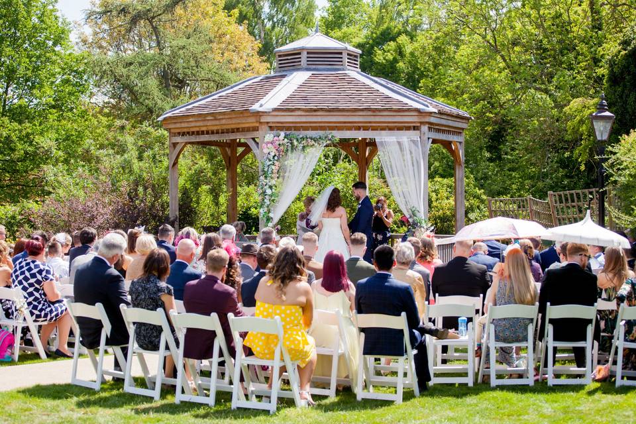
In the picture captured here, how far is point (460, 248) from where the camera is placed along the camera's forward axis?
881 centimetres

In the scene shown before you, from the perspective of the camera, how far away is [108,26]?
3578 centimetres

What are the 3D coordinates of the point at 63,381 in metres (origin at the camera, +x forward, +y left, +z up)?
(7.96, 2.60, -1.74)

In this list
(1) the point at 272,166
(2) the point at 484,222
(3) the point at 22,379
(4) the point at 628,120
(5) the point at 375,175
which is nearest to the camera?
(3) the point at 22,379

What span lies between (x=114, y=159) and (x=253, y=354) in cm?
1763

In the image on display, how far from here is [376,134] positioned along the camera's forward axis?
15430 mm

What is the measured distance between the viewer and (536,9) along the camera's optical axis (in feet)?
87.1

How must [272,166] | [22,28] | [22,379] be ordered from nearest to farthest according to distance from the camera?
1. [22,379]
2. [272,166]
3. [22,28]

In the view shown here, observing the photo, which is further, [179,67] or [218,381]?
[179,67]

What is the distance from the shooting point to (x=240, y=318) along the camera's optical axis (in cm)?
662

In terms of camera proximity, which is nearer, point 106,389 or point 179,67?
point 106,389

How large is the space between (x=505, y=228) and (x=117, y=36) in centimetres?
2913

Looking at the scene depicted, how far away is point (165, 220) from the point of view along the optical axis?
18719 millimetres

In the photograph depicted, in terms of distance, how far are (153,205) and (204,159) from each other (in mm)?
7075

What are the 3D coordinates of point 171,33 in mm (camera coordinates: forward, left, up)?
(33312, 6250, 7639)

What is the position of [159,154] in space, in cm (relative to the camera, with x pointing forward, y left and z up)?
(2620, 534, 195)

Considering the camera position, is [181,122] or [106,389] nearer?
[106,389]

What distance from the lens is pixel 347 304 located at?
7.63 metres

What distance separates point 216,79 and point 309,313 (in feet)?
86.5

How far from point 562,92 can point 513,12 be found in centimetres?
412

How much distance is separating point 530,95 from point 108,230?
15.8 m

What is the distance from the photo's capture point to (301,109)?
1505cm

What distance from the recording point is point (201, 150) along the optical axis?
30.7 metres
